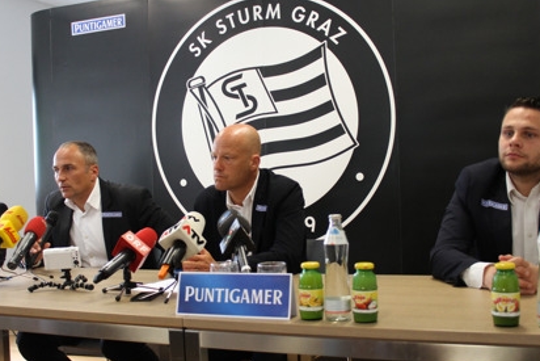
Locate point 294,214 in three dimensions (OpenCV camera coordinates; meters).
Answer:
(0.09, 0.13, 2.35)

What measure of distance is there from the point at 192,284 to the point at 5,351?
1322mm

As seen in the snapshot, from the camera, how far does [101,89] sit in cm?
398

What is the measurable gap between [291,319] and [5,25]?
4865 mm

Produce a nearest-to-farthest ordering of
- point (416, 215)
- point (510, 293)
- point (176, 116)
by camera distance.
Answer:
point (510, 293), point (416, 215), point (176, 116)

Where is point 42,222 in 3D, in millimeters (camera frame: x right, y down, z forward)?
(-823, 152, 2209)

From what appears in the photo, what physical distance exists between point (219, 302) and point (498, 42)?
2223 mm

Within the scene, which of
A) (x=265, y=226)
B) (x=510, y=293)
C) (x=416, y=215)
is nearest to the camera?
(x=510, y=293)

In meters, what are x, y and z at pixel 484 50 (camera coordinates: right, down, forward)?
(1.05, -0.64, 3.05)

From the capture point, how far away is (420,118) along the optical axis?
3.16 m

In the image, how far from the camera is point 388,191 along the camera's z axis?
127 inches

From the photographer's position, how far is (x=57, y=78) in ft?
13.5

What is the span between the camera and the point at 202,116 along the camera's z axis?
3666mm

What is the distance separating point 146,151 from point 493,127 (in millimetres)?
2018

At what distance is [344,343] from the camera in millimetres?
1308

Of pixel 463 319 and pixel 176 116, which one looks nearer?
pixel 463 319

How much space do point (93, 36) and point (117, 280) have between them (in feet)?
7.83

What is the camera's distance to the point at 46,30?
4.16 metres

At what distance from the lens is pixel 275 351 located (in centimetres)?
138

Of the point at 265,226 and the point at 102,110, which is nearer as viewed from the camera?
the point at 265,226

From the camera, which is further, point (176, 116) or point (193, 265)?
point (176, 116)

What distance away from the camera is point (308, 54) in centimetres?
340

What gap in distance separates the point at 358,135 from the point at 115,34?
68.9 inches
